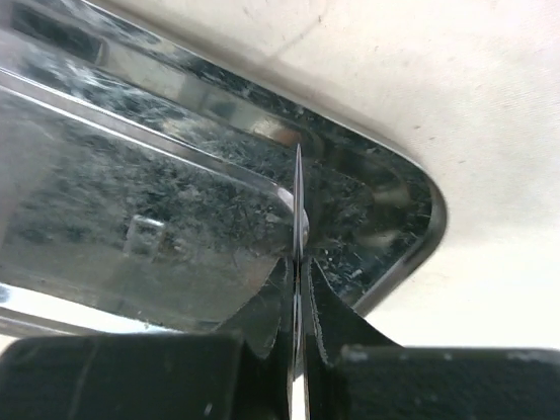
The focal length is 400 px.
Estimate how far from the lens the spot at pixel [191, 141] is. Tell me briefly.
The camera is 12.2 cm from the spot at pixel [191, 141].
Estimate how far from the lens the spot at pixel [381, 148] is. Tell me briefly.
The camera is 11.8 cm from the spot at pixel [381, 148].
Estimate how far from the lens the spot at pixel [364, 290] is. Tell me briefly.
The camera is 15.9 cm from the spot at pixel [364, 290].
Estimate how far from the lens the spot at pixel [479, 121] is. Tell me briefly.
The camera is 11.2 cm from the spot at pixel [479, 121].
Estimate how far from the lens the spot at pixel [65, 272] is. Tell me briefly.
The camera is 16.5 cm from the spot at pixel [65, 272].
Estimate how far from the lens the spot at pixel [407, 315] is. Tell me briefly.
The camera is 17.5 cm from the spot at pixel [407, 315].
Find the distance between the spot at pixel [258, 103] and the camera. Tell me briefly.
Maybe 11.1 cm.
